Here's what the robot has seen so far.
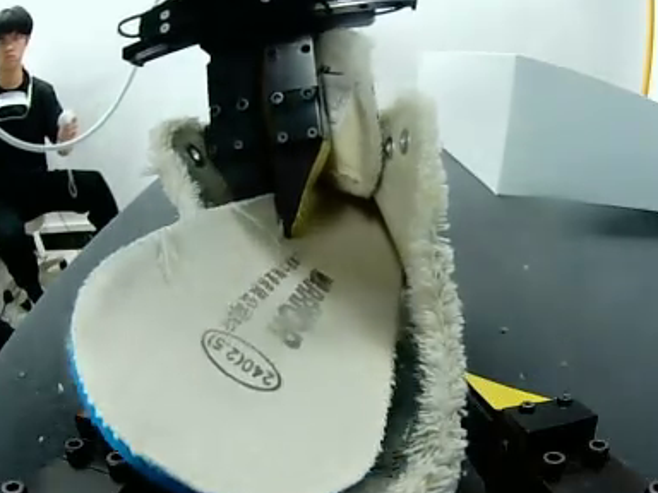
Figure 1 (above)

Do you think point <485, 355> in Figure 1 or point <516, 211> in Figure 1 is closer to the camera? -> Point <485, 355> in Figure 1 is nearer.
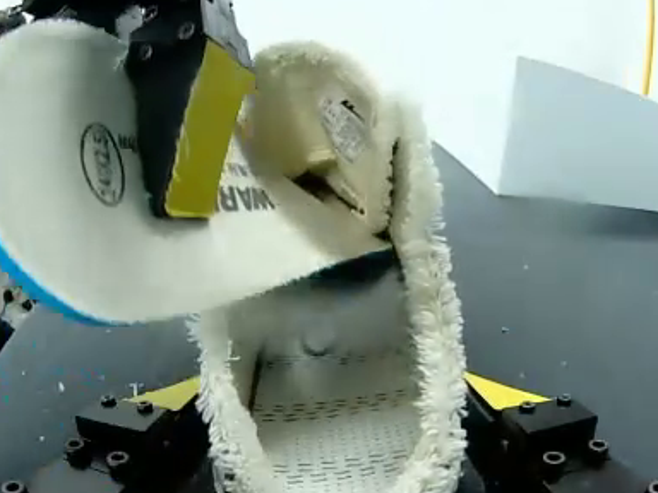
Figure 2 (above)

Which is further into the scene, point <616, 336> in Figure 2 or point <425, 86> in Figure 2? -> Probably point <425, 86> in Figure 2.
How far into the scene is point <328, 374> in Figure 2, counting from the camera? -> 129 mm or so.
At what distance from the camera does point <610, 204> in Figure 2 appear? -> Roughly 332 mm from the viewpoint.
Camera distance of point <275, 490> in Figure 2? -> 64 mm.
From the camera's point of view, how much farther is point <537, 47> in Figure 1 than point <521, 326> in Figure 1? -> Roughly 1069 mm farther from the camera.
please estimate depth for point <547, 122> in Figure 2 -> The camera is 292 mm from point <547, 122> in Figure 2.
